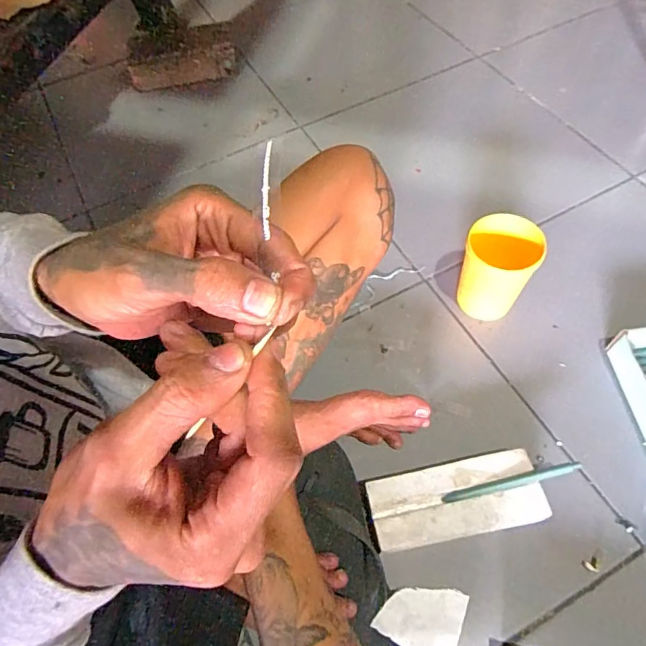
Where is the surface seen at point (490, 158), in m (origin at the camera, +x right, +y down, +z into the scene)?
(0.284, -0.278, 0.815)

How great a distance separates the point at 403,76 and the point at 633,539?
846 mm

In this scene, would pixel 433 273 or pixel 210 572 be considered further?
pixel 433 273

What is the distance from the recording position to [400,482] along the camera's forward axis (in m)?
0.516

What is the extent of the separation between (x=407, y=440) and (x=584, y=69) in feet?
2.585

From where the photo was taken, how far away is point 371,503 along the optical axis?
50.6cm

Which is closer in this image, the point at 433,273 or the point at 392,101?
the point at 433,273

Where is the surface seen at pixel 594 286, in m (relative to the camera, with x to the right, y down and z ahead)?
(0.378, -0.051, 0.672)

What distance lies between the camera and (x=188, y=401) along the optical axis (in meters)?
0.178

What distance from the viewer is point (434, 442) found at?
584 mm

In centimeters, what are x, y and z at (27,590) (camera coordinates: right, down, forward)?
(-12.1, 11.0, 19.8)

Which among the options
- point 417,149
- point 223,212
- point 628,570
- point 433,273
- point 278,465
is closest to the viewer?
point 278,465

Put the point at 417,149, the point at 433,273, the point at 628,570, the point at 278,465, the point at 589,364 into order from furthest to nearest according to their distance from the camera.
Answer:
the point at 417,149, the point at 433,273, the point at 589,364, the point at 628,570, the point at 278,465

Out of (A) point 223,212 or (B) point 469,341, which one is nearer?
(A) point 223,212

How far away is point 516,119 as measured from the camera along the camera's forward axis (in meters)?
0.851

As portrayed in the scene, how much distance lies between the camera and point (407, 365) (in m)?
0.631

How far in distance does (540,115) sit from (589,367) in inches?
19.37

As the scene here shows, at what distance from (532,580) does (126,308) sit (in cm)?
49.7

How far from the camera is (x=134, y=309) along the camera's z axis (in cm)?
20.6

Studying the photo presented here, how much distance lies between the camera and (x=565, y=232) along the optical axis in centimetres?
72.2

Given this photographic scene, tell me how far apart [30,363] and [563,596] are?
53.0cm

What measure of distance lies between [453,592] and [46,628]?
0.408m

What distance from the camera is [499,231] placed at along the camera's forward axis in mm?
591
